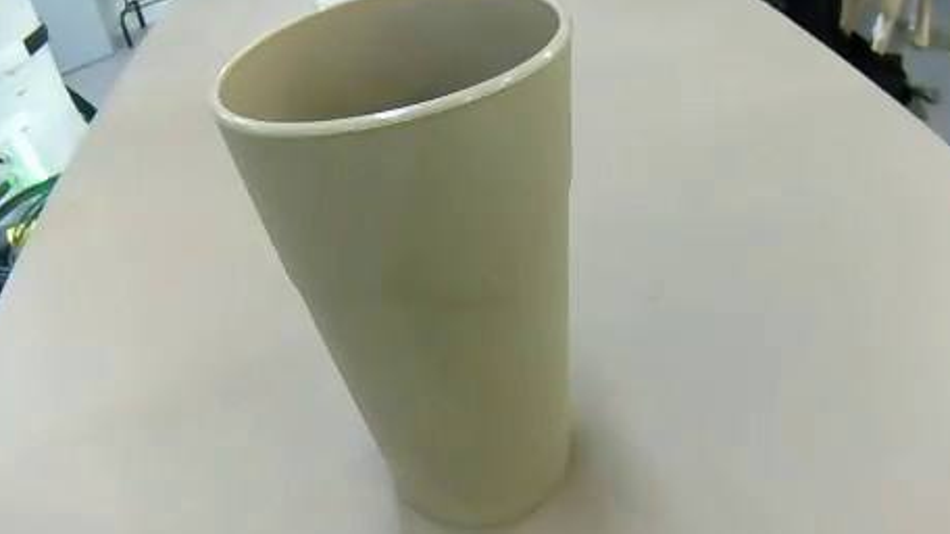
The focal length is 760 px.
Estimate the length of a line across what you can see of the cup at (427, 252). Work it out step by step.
Physical size ≈ 7.3 cm
Edge pixels: (280, 255), (568, 250)
Size in the image = √((568 − 280)² + (255 − 250)²) = 288 px
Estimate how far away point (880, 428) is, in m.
0.273
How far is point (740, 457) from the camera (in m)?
0.270
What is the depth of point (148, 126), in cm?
52.3
